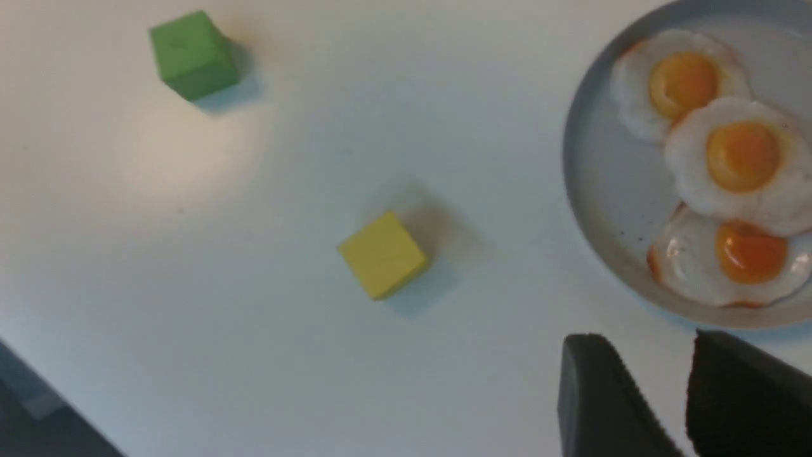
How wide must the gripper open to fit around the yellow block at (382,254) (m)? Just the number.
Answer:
0.036
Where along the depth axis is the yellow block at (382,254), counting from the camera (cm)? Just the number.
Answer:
30.1
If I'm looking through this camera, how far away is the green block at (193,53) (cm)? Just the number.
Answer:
32.6
